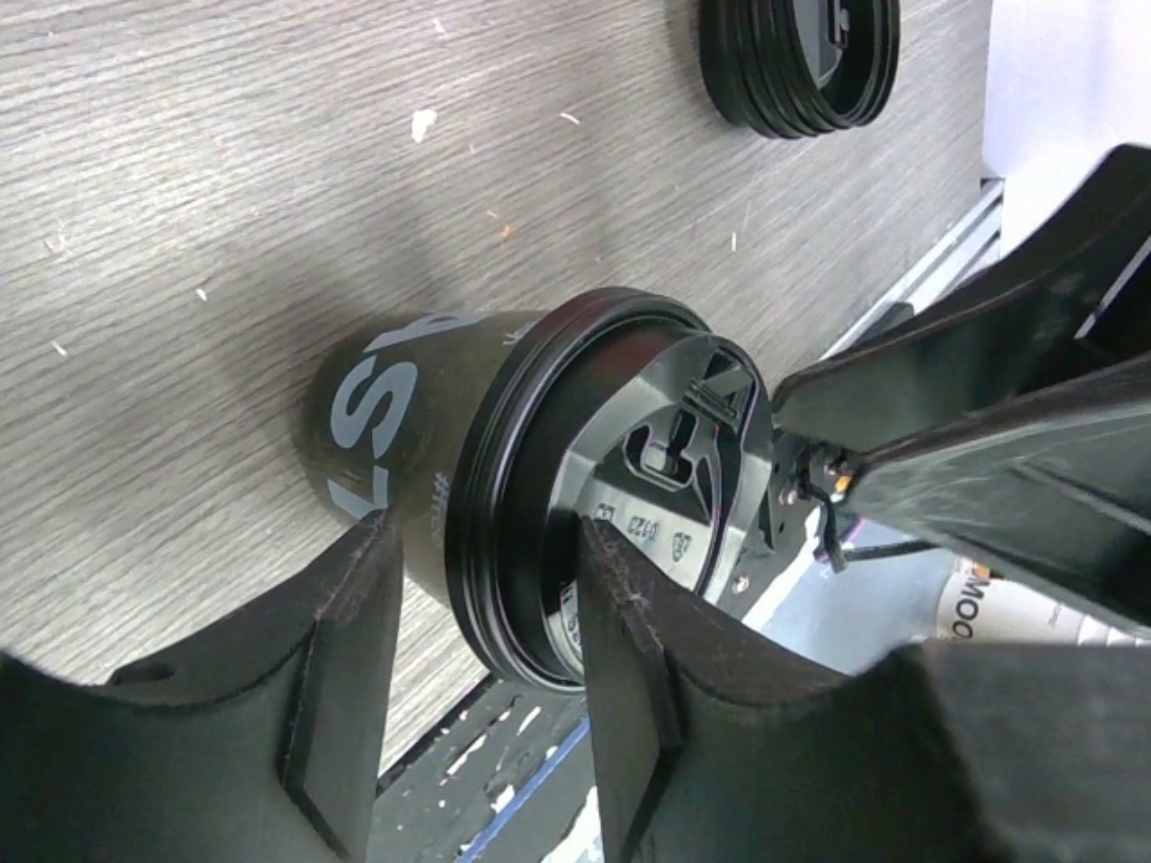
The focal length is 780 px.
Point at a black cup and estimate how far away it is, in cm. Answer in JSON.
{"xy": [500, 423], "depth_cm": 14.3}
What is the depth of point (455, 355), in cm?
16.6
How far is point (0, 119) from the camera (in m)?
0.154
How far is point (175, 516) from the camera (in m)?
0.196
